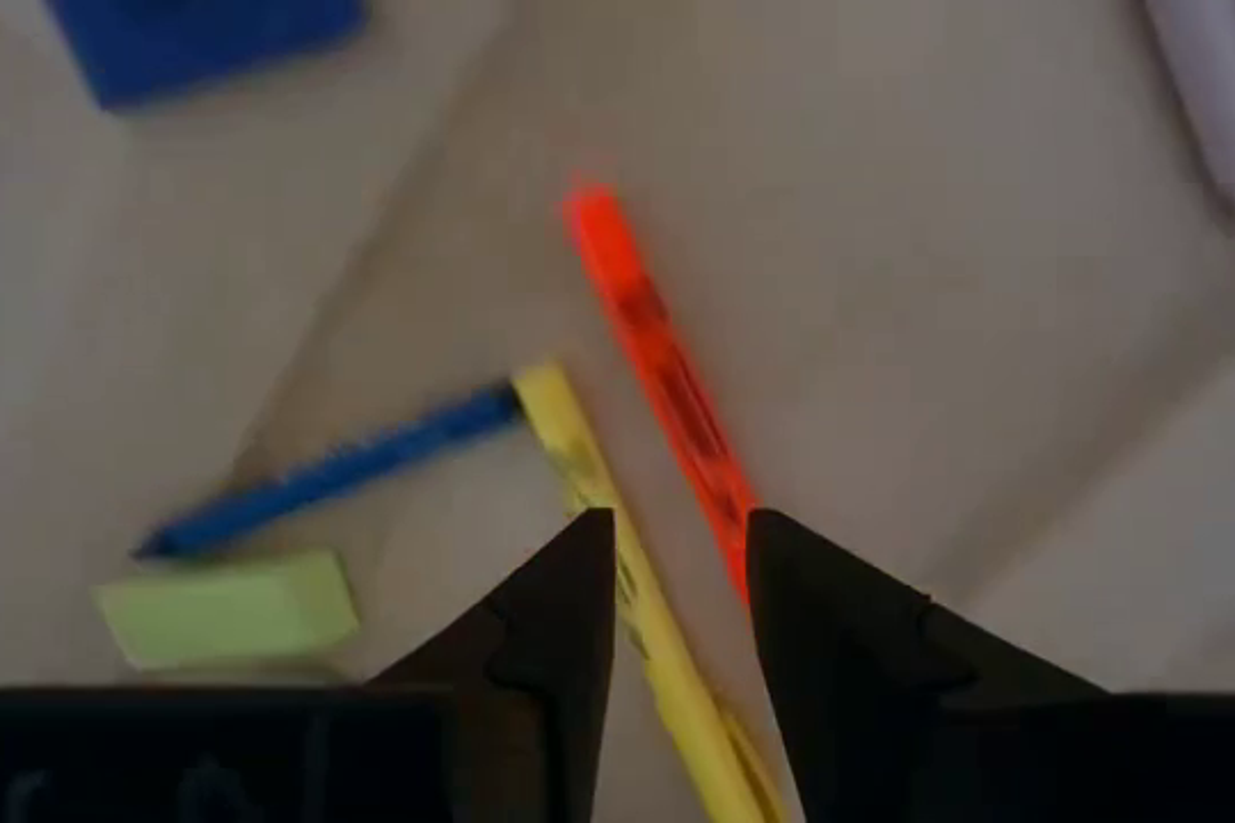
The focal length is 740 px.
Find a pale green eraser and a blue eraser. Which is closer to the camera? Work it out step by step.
Pale green eraser: at (225, 611), depth ~ 15.4 cm
Blue eraser: at (206, 42), depth ~ 11.4 cm
Compare the depths: 11.4 < 15.4
Closer to the camera: blue eraser
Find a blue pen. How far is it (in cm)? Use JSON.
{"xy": [332, 474], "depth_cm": 14.1}
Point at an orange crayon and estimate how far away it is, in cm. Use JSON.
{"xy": [652, 355], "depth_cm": 13.1}
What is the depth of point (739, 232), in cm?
12.8
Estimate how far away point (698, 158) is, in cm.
12.4
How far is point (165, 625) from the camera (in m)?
0.156
